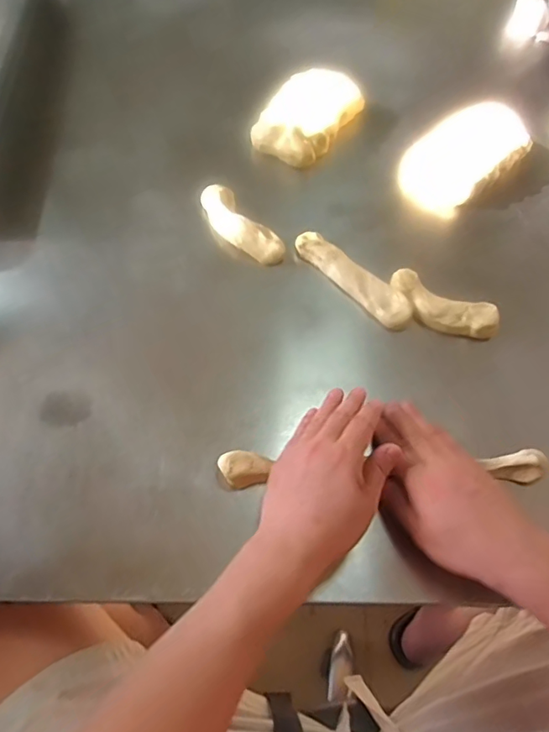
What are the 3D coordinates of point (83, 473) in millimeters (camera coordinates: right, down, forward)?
(-183, 102, 502)

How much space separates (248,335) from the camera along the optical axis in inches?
23.17

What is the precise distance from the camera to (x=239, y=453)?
489 mm

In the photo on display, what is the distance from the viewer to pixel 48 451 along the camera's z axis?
1.676 feet

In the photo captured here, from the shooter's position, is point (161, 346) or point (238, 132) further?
point (238, 132)

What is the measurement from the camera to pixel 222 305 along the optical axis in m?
0.602

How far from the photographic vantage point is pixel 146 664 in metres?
0.357

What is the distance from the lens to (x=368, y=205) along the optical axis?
2.316 ft

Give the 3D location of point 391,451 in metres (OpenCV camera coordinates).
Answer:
(0.106, 0.076, 0.461)

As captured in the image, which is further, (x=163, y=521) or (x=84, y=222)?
(x=84, y=222)

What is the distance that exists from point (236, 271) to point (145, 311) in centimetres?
12.0

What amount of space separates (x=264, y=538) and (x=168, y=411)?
0.182 meters

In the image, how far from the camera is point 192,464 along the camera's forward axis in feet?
1.685

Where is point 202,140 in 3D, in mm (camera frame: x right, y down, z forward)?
(-103, -325, 716)

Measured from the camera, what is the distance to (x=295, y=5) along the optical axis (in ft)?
2.787

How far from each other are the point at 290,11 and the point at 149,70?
0.276 meters

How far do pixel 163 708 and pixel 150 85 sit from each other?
0.791 m

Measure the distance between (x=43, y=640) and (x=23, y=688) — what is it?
0.040 meters

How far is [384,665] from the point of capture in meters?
1.009

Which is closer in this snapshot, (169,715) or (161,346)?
(169,715)

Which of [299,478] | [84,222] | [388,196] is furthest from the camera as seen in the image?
[388,196]

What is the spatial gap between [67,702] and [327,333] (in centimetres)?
43.9

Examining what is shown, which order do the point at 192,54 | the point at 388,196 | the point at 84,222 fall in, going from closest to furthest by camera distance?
the point at 84,222, the point at 388,196, the point at 192,54
